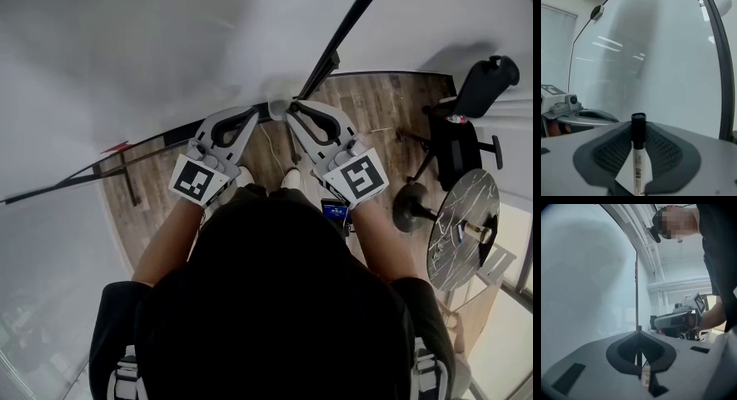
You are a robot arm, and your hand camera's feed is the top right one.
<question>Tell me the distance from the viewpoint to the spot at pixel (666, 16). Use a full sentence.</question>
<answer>The estimated depth of the spot at pixel (666, 16) from the camera is 16.4 centimeters.</answer>
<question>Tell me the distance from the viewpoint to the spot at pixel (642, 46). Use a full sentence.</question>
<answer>The estimated depth of the spot at pixel (642, 46) from the camera is 22.1 centimeters.</answer>
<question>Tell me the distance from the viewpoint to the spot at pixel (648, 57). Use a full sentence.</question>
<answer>The estimated depth of the spot at pixel (648, 57) from the camera is 21.2 centimeters.</answer>
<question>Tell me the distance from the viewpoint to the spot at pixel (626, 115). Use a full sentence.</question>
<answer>The estimated depth of the spot at pixel (626, 115) from the camera is 28.1 centimeters.</answer>
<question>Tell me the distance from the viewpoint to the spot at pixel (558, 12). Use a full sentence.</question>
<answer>The estimated depth of the spot at pixel (558, 12) from the camera is 80.5 centimeters.</answer>
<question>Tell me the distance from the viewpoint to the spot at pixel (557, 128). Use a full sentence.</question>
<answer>The estimated depth of the spot at pixel (557, 128) from the camera is 15.1 centimeters.</answer>
